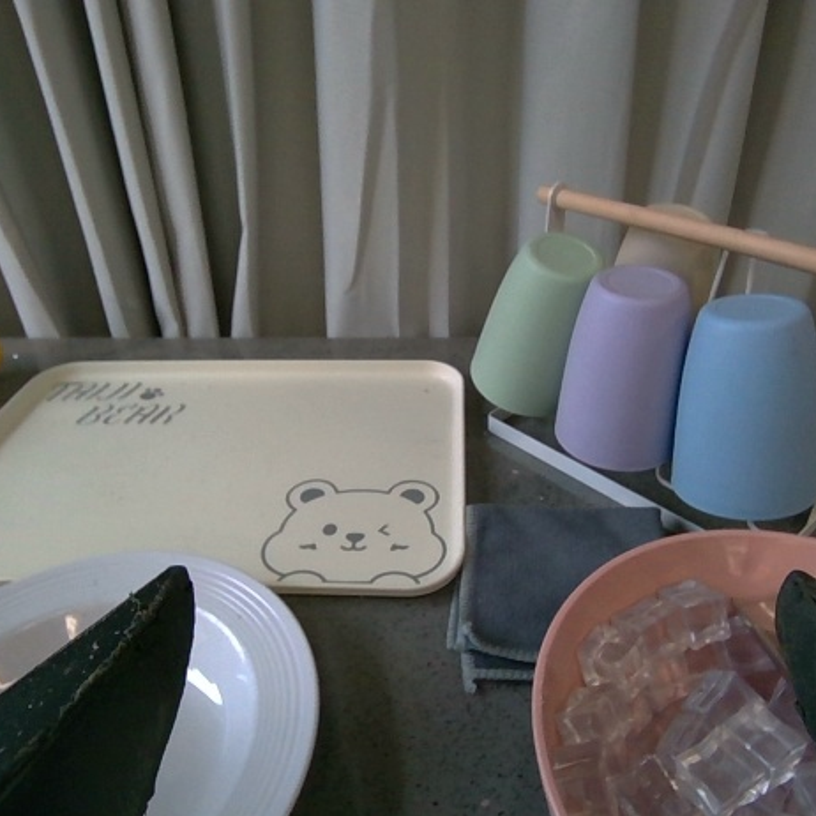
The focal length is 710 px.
How far is the pink bowl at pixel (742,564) from the end of the gripper fingers?
Answer: 24.4cm.
